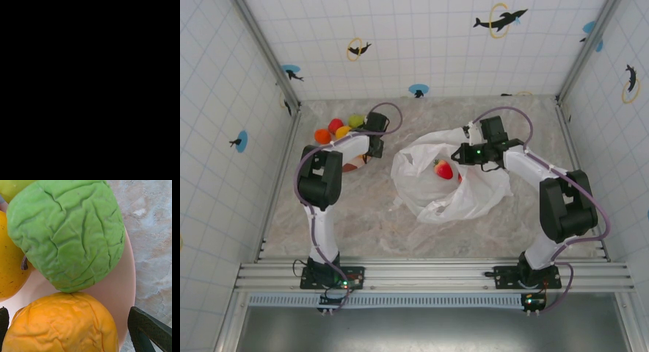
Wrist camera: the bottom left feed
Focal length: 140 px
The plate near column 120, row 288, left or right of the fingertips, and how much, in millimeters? About 40 mm to the right, I think.
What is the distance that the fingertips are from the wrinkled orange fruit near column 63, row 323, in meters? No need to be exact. Something like 0.03 m.
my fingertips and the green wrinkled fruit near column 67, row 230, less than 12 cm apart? yes
